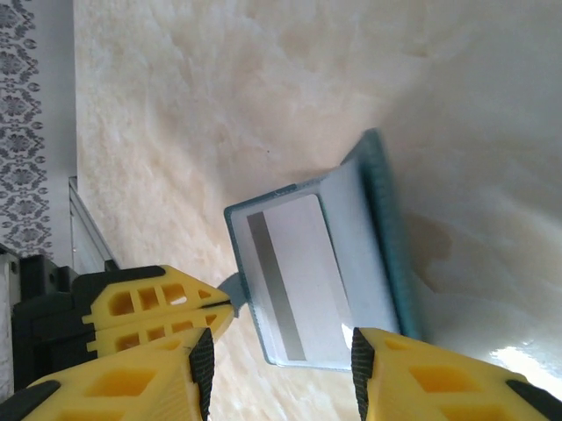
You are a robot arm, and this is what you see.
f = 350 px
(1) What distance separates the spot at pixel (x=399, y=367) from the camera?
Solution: 68 millimetres.
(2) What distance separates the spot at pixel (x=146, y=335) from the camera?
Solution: 148 millimetres.
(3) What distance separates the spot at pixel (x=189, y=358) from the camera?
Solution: 73 millimetres.
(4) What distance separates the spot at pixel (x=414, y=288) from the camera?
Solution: 152 millimetres.
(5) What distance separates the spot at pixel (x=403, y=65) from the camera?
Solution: 139 millimetres.
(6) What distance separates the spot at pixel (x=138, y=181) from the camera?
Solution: 372 millimetres.
